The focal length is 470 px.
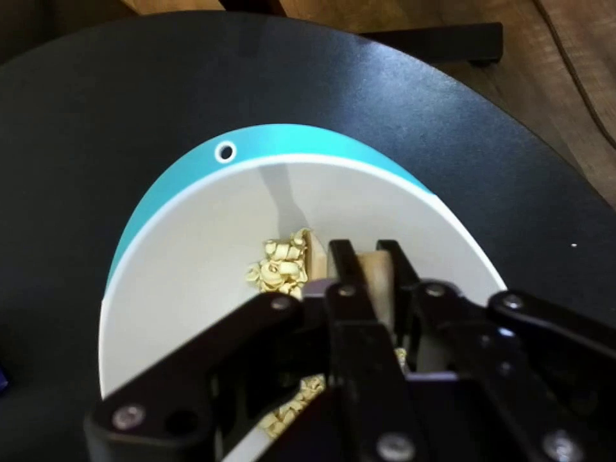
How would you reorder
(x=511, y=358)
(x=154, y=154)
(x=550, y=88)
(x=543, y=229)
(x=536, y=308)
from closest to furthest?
1. (x=511, y=358)
2. (x=536, y=308)
3. (x=543, y=229)
4. (x=154, y=154)
5. (x=550, y=88)

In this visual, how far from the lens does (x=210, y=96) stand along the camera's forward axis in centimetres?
48.3

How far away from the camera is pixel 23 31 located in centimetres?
86.3

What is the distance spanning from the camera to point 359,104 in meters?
0.454

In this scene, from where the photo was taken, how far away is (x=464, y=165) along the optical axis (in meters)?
0.437

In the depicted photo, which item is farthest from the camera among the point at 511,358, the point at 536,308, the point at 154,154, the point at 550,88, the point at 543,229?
the point at 550,88

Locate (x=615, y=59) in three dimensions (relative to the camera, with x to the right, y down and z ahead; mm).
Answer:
(694, -388, 1108)

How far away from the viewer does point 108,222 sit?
1.657 ft

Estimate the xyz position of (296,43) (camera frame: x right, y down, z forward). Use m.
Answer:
(-0.012, -0.185, 0.465)

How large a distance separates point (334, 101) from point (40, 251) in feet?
1.208

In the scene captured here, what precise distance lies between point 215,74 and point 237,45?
3.6 cm

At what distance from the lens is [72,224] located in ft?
1.683

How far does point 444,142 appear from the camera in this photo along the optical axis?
17.33 inches

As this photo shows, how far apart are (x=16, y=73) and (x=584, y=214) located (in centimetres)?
60.6

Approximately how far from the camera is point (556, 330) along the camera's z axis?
0.111 meters

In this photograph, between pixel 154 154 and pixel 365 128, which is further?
pixel 154 154

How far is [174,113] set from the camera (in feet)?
1.607

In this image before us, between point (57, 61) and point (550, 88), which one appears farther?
point (550, 88)

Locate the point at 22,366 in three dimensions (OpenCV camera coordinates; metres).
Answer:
(-0.330, 0.156, 0.526)

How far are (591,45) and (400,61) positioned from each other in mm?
916

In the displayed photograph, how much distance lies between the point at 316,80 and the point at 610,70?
0.962 metres

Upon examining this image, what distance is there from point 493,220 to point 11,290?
524mm

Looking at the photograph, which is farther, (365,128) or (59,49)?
(59,49)
